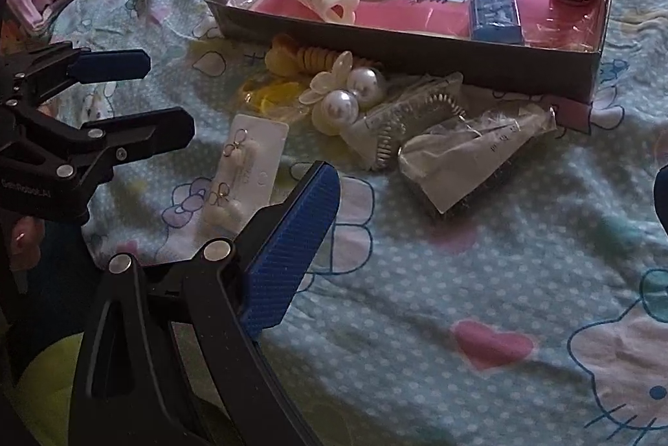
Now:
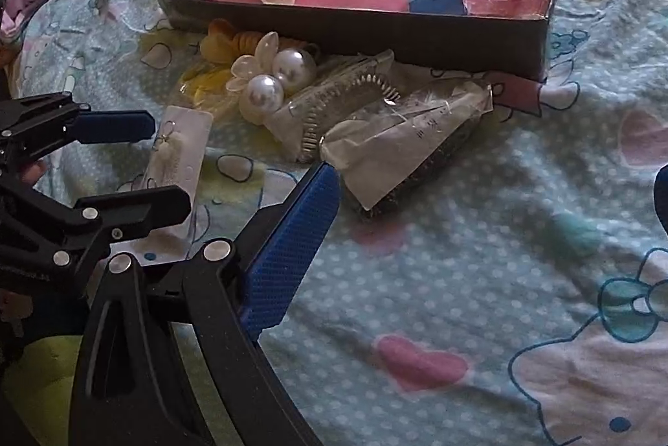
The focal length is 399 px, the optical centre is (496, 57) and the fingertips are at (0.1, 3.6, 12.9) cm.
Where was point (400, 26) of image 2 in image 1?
[465, 52]
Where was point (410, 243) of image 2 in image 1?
[480, 241]
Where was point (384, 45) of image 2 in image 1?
[452, 68]
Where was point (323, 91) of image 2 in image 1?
[398, 107]
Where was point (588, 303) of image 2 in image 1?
[631, 290]
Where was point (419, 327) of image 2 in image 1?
[491, 312]
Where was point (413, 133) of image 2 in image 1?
[487, 147]
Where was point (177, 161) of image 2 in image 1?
[250, 167]
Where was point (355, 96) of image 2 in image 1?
[427, 112]
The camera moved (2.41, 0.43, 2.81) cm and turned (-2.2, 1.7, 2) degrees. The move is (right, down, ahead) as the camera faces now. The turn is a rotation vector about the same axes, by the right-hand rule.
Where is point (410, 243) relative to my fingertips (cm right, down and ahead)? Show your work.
Same point in image 1: (480, 241)
Lens distortion: too large to triangulate
Depth by eye ≈ 13.8 cm
Right of the camera ≈ -3.3 cm
Down from the camera ≈ 7.1 cm
Offset = (right, down, depth) - fingertips = (-3.3, 7.1, 13.8) - (0.1, 3.6, 12.9) = (-3.4, 3.5, 0.9) cm
If I closed now, would that point be between the fingertips? no
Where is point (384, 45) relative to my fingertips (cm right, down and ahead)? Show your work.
Same point in image 1: (452, 68)
Lens distortion: small
Corrected for the turn = (452, 68) rotated by (2.2, -1.7, -2) degrees = (440, 54)
Shift in x = 440 - 384 = 56 px
Pixels from centre = 440 - 496 = -56 px
Depth = (focal length · move right - pixels from centre · move ahead) / shift = (399 · 2.41 - (-56) · 2.81) / 56 = (961.59 - (-157.36)) / 56 = 1118.95 / 56 = 20.0 cm
Right of the camera = (x - centre x) · depth / focal length = (384 - 496) · 20.0 / 399 = -5.6 cm
Down from the camera = (y - centre y) · depth / focal length = (45 - 57) · 20.0 / 399 = -0.6 cm
Offset = (right, down, depth) - fingertips = (-5.6, -0.6, 20.0) - (0.1, 3.6, 12.9) = (-5.7, -4.2, 7.1) cm
If I closed now, would that point be between the fingertips? no
